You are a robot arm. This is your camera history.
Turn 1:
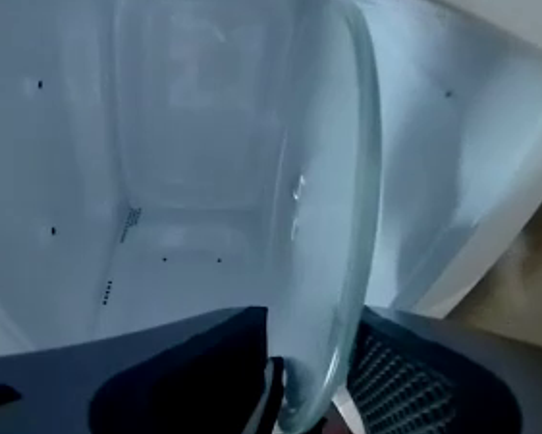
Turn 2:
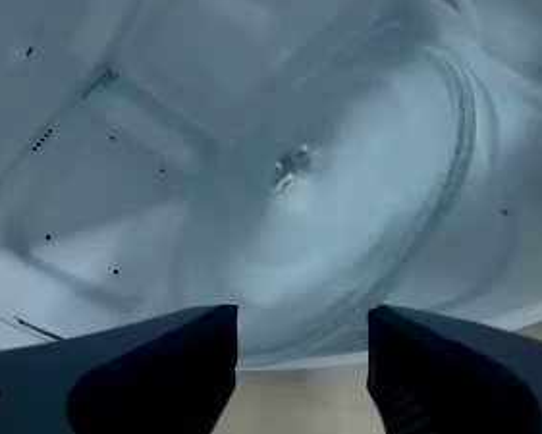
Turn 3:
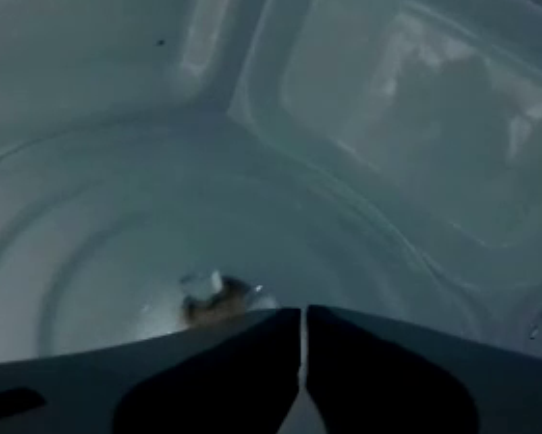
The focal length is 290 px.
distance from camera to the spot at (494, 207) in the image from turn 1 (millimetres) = 63
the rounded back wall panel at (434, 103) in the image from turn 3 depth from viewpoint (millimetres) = 156
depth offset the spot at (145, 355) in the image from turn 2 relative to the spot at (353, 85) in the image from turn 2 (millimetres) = -128
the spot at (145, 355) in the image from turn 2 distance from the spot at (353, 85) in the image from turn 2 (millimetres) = 203
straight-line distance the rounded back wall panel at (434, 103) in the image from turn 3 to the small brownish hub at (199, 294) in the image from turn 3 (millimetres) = 174
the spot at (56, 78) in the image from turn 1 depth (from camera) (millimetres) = 188
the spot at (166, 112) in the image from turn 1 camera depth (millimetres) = 301
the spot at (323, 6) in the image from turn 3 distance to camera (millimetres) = 168
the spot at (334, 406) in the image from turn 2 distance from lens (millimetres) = 152
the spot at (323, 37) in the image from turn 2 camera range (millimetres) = 246
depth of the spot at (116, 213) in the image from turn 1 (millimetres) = 331
